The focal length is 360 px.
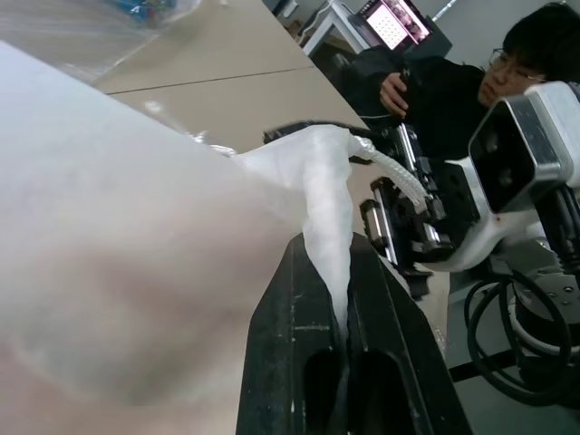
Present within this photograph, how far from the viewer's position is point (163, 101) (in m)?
0.30

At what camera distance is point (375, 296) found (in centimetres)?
6.5

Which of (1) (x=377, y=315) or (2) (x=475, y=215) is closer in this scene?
(1) (x=377, y=315)

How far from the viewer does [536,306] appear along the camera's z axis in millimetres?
259

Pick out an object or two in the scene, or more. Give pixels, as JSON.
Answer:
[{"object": "person", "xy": [472, 82]}]

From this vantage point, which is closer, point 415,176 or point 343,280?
point 343,280

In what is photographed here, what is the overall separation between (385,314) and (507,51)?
1.13 m

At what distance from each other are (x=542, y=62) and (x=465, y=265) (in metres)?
0.97

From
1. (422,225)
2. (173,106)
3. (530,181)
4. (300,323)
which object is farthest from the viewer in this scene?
(173,106)

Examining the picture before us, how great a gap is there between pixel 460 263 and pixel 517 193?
0.06m

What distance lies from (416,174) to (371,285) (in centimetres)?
13.2

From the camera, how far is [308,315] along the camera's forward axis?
0.203 feet

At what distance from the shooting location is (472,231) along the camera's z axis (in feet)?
0.61

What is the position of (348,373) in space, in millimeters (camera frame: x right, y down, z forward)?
(10, 27, 61)

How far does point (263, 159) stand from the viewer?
10.1 centimetres

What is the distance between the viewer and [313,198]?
0.08m

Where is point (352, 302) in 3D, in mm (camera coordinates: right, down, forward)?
(11, 15, 65)

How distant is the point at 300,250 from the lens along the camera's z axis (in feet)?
0.24
